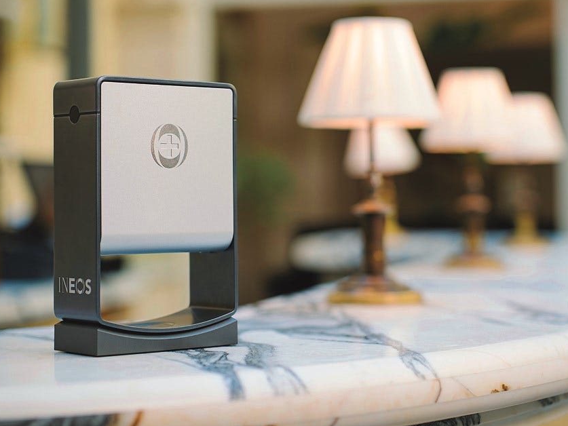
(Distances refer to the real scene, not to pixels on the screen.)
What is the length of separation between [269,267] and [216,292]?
8.20 m

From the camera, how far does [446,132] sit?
2.18m

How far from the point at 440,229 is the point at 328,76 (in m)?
6.61

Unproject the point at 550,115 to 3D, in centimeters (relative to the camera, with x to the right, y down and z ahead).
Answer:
(103, -38, 351)

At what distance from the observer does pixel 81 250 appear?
955mm

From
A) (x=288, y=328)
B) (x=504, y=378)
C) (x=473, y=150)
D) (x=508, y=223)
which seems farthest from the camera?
(x=508, y=223)

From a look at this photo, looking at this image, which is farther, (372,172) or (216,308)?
(372,172)

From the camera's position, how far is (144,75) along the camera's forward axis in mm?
5457

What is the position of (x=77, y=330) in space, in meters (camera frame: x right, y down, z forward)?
(-0.22, 0.12, 0.98)

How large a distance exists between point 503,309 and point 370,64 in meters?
0.45

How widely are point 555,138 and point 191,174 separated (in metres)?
2.58

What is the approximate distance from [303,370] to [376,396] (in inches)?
2.8

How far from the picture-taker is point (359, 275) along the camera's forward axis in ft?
5.22

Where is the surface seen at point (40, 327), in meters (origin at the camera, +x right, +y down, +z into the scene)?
(-0.32, 0.15, 1.23)

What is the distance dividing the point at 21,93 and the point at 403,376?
352 centimetres

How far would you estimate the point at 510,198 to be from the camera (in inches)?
321

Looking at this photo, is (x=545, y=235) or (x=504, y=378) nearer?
(x=504, y=378)

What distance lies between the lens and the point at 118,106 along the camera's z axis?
37.6 inches

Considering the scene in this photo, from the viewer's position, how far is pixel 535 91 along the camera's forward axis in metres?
8.31

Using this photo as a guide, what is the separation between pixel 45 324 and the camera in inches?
115

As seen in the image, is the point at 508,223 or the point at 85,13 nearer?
the point at 85,13

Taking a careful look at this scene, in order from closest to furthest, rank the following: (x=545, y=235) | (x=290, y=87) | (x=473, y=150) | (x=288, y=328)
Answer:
1. (x=288, y=328)
2. (x=473, y=150)
3. (x=545, y=235)
4. (x=290, y=87)

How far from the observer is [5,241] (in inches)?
126
